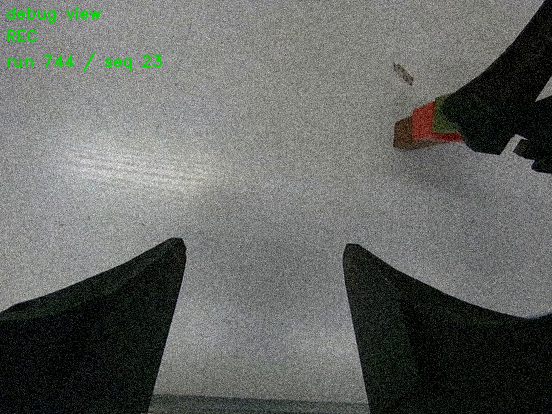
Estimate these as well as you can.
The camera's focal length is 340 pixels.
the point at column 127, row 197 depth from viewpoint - 13.2 inches.
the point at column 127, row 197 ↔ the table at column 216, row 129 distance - 4.4 inches.
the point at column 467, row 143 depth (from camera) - 8.9 inches.
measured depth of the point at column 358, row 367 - 15.3 inches.
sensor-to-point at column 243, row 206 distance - 14.1 inches.
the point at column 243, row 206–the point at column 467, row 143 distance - 8.4 inches.
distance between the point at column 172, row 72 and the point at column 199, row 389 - 13.0 inches.
